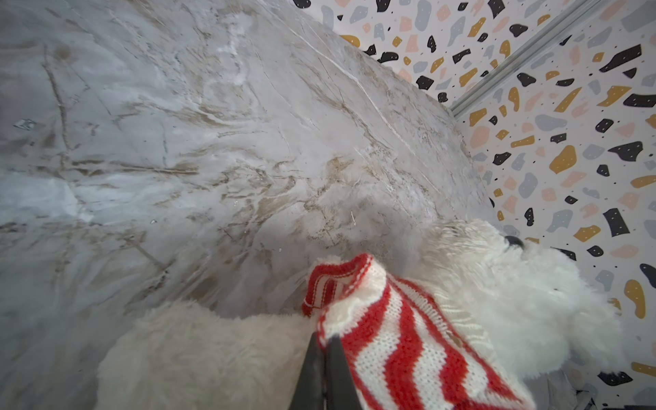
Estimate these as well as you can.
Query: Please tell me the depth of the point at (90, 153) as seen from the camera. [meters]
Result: Approximately 0.170 m
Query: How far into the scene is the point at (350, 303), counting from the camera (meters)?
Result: Approximately 0.093 m
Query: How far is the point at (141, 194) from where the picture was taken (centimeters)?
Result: Approximately 17.8 cm
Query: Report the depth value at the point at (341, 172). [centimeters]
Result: Approximately 31.6 cm
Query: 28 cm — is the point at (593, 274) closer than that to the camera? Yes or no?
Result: No
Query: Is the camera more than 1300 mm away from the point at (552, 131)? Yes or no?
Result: No
